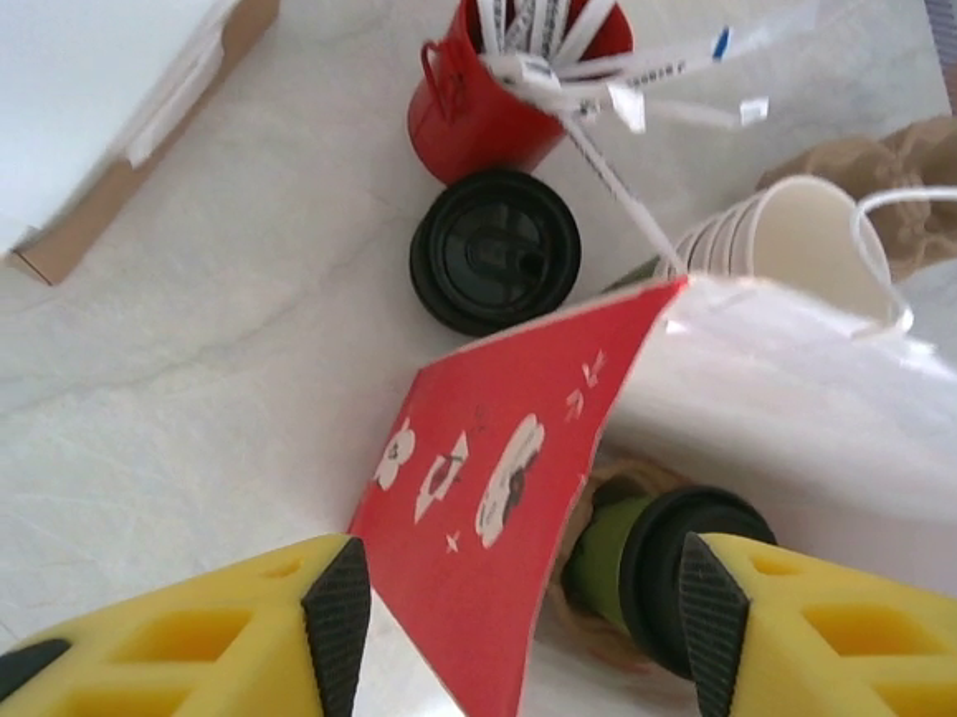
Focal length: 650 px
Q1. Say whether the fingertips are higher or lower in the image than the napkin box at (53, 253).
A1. Lower.

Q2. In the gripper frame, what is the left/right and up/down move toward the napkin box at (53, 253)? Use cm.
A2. Left: 21.4 centimetres / down: 2.8 centimetres.

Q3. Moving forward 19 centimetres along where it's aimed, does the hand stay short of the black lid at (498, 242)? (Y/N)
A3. Y.

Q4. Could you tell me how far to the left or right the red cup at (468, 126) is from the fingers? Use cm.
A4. Left: 2.7 centimetres.

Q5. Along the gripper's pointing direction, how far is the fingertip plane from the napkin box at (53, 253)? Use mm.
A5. 211 millimetres.

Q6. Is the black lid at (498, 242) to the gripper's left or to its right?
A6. Left.

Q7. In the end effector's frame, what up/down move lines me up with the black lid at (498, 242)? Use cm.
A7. Down: 5.0 centimetres.

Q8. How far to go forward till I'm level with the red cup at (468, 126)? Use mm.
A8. 290 millimetres.

